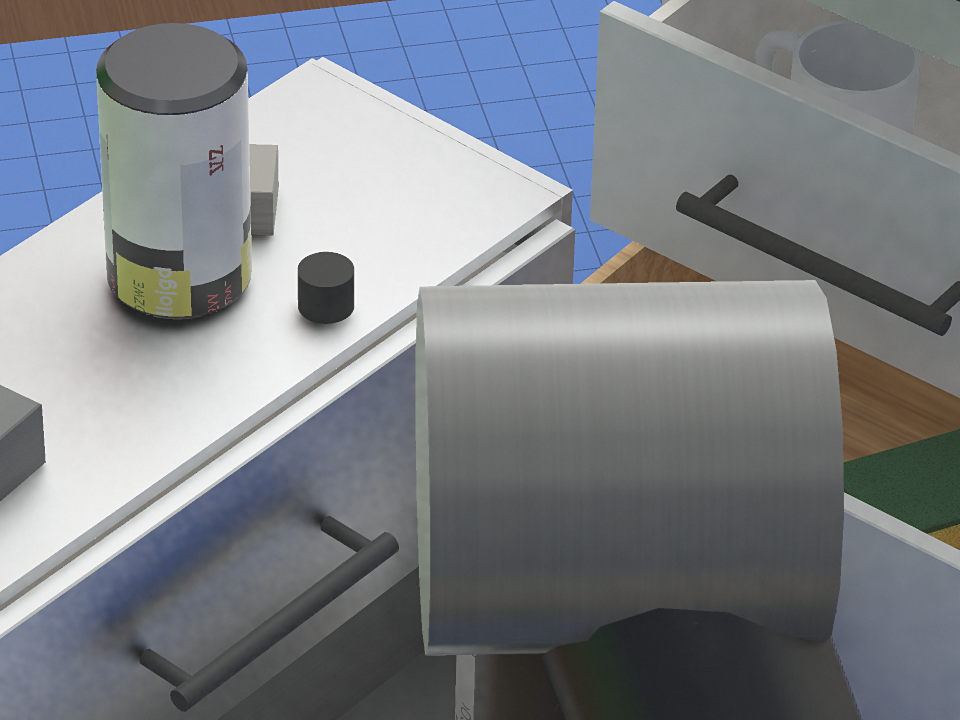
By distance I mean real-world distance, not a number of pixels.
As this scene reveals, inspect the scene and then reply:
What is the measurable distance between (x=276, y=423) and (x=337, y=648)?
0.268 m

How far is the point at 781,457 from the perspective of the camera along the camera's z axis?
3.725ft

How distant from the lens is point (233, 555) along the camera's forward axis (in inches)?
69.47

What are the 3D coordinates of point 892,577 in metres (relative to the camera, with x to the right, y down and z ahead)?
(0.203, 0.107, 1.964)

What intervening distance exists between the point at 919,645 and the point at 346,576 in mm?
343

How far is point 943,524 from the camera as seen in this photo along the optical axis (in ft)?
6.893

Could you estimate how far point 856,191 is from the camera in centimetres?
198.3

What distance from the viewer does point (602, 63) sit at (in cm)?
205.1

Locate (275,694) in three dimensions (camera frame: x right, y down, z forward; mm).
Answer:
(-101, 165, 1972)

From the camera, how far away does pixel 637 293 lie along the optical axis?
3.846ft

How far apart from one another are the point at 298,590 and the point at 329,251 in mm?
157

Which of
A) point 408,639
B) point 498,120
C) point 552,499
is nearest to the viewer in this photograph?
point 552,499

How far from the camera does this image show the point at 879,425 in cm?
221.8

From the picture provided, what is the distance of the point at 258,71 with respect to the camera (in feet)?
8.140

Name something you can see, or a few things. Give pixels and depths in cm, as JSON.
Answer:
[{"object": "can", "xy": [175, 170], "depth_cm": 173.9}]

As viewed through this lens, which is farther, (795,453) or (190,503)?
(190,503)

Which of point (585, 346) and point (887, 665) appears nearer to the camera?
point (585, 346)

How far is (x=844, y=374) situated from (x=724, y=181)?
23.7cm
